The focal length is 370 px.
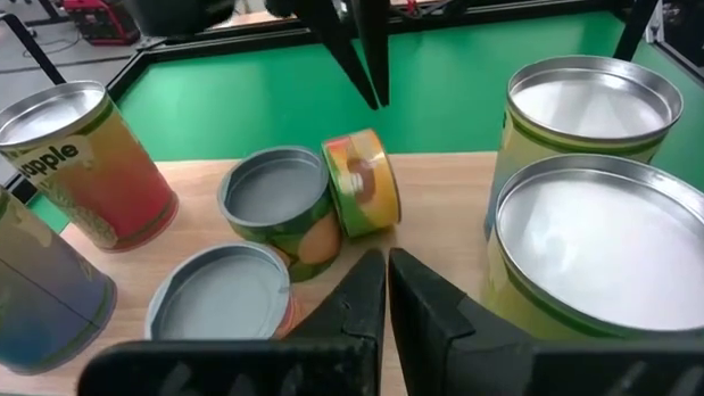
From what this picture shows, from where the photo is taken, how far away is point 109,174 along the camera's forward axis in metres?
0.230

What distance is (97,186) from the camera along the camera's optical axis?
22.8cm

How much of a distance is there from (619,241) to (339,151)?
5.34 inches

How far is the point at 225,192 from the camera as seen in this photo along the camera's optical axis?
0.208m

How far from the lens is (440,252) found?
9.03 inches

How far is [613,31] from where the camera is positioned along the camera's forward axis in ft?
1.589

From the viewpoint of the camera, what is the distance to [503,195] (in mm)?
127

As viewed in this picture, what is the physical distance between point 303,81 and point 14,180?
0.351 metres

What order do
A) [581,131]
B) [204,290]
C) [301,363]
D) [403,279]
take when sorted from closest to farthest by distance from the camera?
[301,363] < [403,279] < [581,131] < [204,290]

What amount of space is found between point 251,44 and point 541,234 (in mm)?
583

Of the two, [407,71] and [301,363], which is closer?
[301,363]

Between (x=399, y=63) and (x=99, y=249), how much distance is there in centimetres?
40.6

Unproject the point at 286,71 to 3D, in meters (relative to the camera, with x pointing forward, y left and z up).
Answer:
(0.529, 0.095, 0.182)

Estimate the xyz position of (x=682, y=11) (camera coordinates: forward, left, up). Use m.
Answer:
(0.526, -0.476, 0.268)

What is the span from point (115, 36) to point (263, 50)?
130.21 inches

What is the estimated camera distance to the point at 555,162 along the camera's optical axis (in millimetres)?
135

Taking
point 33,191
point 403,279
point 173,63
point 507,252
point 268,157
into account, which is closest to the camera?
point 403,279

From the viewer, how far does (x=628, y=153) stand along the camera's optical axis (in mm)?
142

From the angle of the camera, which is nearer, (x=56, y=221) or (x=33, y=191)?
(x=56, y=221)

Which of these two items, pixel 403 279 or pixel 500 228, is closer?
pixel 403 279

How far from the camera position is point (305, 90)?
1.582 ft

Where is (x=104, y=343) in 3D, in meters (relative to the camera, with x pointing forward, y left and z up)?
(0.216, 0.147, -0.086)

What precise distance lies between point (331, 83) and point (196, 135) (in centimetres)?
18.2
